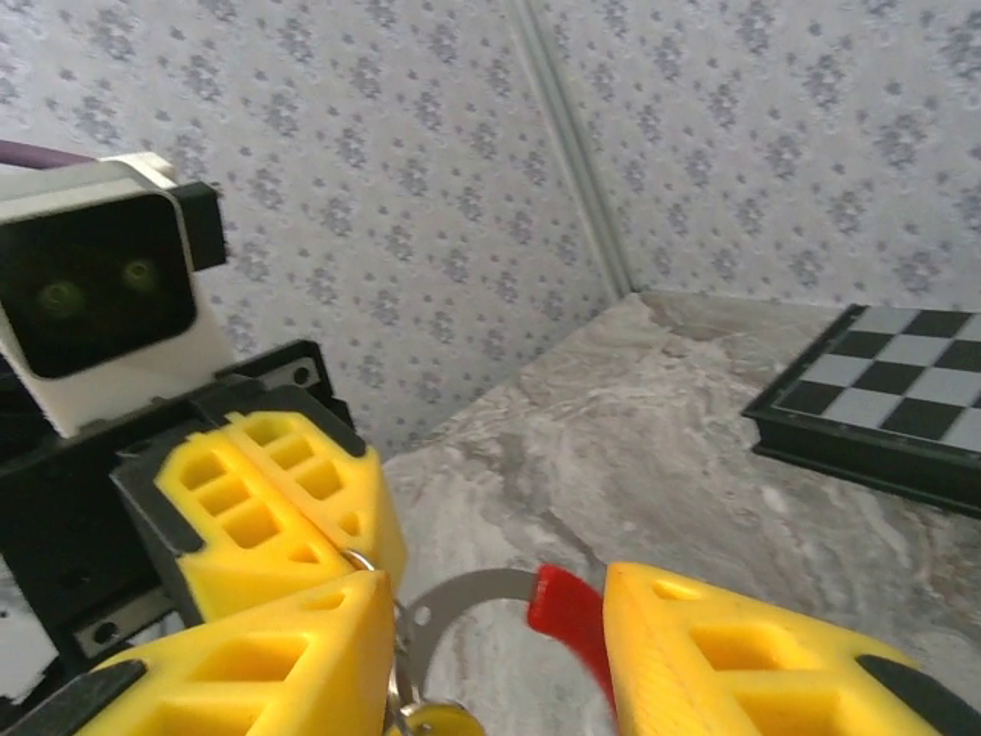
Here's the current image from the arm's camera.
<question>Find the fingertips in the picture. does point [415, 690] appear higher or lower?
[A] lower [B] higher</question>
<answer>A</answer>
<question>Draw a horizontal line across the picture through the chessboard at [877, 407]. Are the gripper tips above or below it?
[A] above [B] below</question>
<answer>B</answer>
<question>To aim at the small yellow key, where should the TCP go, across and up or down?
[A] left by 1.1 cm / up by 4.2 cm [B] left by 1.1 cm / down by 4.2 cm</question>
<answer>B</answer>
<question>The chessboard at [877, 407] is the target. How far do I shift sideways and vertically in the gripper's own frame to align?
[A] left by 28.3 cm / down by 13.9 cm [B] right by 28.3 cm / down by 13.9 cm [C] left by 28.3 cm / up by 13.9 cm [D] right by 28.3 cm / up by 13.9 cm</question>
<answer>B</answer>
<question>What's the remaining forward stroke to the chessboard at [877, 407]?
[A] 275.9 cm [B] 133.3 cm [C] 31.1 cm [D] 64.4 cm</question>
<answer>C</answer>
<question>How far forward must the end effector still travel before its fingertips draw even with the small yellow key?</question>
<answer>0.9 cm.</answer>
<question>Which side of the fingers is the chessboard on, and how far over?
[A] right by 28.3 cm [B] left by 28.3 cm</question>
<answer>A</answer>
